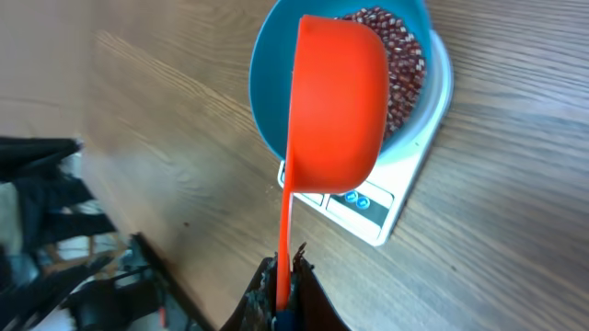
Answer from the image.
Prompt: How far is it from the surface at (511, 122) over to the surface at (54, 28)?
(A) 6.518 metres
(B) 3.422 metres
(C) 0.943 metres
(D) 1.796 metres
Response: C

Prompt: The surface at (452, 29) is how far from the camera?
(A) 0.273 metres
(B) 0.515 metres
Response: A

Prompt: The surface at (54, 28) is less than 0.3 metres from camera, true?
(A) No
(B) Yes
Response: A

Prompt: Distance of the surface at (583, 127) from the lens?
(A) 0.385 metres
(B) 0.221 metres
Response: B

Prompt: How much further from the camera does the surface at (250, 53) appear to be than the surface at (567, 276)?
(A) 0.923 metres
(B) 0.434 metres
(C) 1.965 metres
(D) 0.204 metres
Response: D

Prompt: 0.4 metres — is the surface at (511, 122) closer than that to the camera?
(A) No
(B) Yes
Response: B

